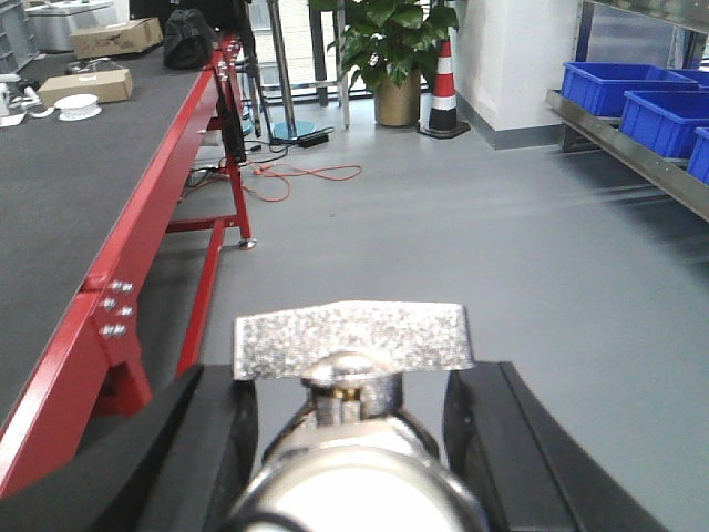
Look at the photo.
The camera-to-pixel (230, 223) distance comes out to 2.26 m.
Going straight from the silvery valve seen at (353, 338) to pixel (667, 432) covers 1.62 m.
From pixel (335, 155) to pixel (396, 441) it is 3.02 m.
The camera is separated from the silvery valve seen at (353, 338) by 0.10 m.
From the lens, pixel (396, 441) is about 0.09 m away.
